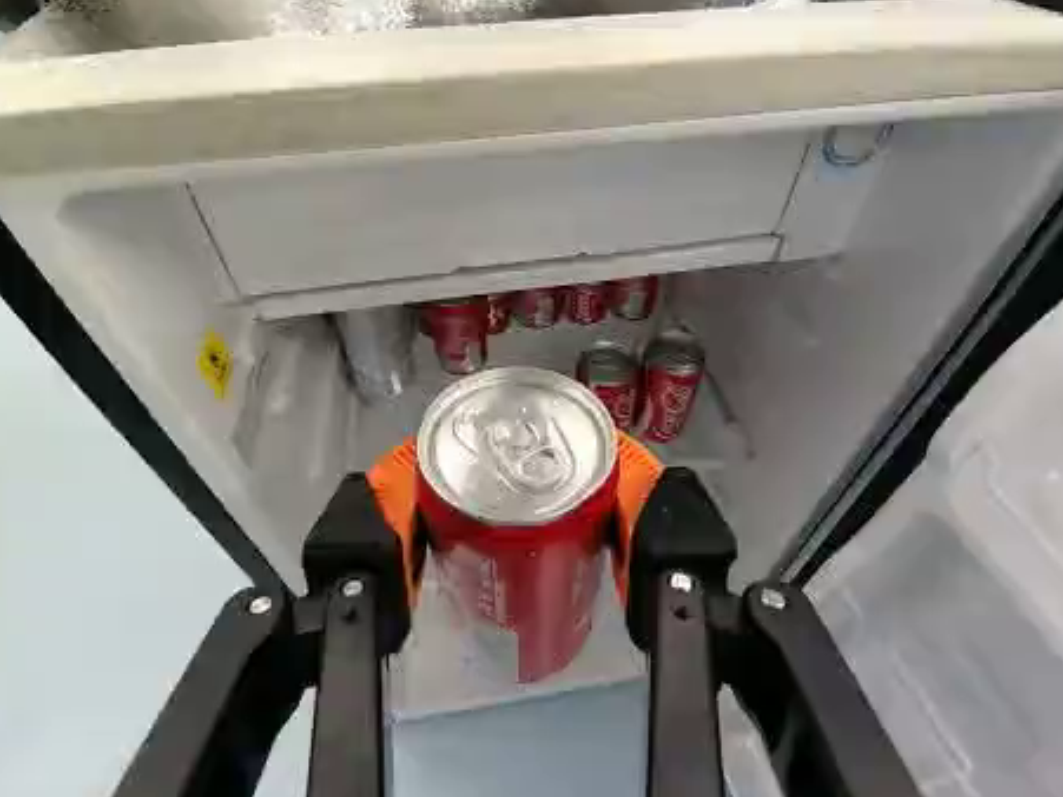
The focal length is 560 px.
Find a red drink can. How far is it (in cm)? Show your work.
Location: (609, 369)
Endpoints: (590, 347), (635, 404)
Apparent size = √((635 - 590)² + (404 - 347)²) = 73 px
Real size ≈ 6.4 cm
Depth = focal length × real size / apparent size = 560 × 6.4 / 73 = 49.1 cm
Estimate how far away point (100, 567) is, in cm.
88.8
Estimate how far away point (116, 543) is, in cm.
91.6
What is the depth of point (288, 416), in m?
0.402
